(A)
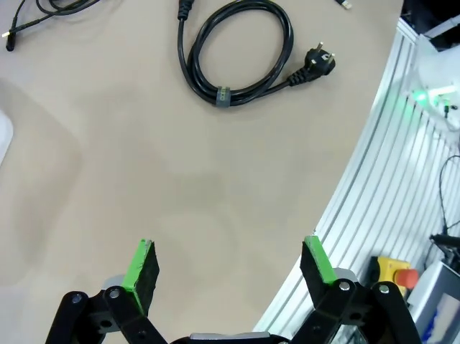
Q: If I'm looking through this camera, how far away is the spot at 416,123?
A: 49.6 centimetres
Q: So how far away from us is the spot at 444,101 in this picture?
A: 45.4 centimetres
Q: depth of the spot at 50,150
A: 24.8 centimetres
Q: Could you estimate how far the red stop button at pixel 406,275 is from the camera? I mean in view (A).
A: 37.5 centimetres
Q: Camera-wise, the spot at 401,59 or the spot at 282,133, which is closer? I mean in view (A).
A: the spot at 282,133
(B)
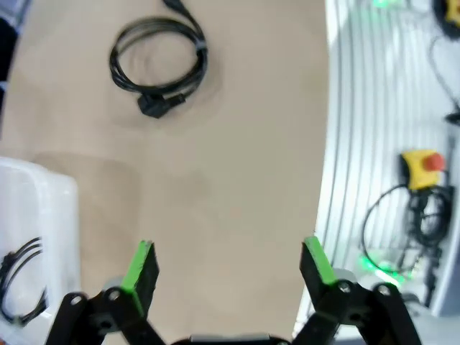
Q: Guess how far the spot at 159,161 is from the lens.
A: 36.8 centimetres
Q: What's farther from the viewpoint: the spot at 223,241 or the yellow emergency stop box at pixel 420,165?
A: the yellow emergency stop box at pixel 420,165
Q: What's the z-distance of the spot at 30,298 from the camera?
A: 37.6 centimetres
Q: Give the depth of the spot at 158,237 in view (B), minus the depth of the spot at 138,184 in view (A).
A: 11.2 centimetres
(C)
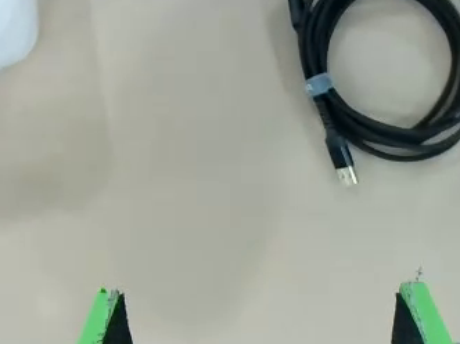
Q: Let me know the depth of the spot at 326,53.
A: 31.6 centimetres
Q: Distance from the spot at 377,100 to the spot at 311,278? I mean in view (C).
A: 12.9 centimetres
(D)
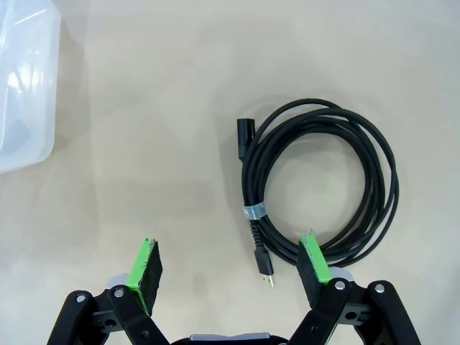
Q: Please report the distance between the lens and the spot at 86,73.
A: 21.1 centimetres
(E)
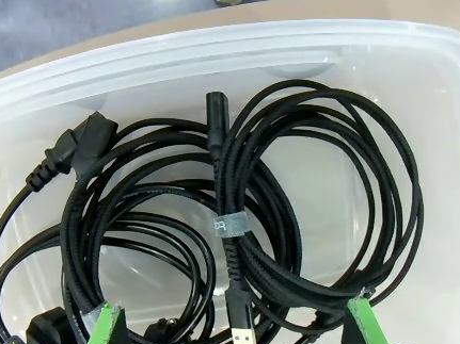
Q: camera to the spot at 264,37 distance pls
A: 14.4 centimetres
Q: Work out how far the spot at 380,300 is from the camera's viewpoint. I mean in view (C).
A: 32.7 centimetres
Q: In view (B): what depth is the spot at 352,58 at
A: 49.5 centimetres
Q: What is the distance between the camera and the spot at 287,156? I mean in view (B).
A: 36.5 centimetres
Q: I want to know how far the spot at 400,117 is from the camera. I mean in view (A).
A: 48.8 centimetres
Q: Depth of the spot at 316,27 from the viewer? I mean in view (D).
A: 20.8 centimetres
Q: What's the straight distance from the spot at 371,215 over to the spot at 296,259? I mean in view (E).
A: 5.7 centimetres
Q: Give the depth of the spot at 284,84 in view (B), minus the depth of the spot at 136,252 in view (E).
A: 10.2 centimetres
